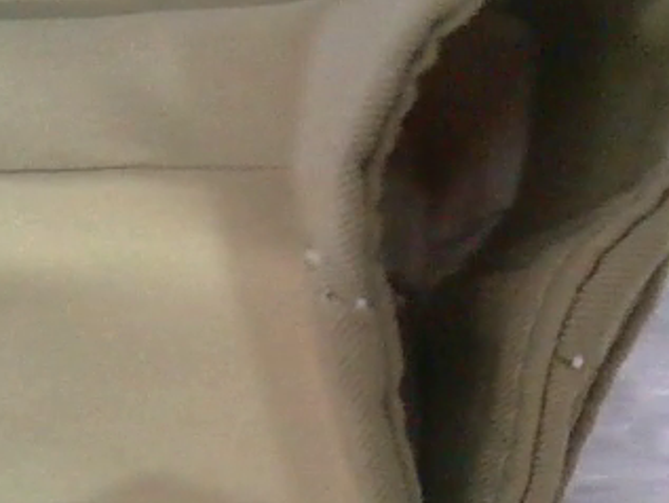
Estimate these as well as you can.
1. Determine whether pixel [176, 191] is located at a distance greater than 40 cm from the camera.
no
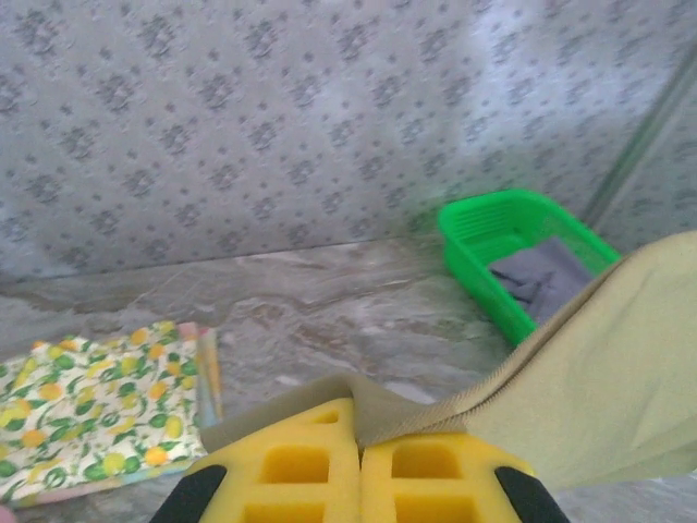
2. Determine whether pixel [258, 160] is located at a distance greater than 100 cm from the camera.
no
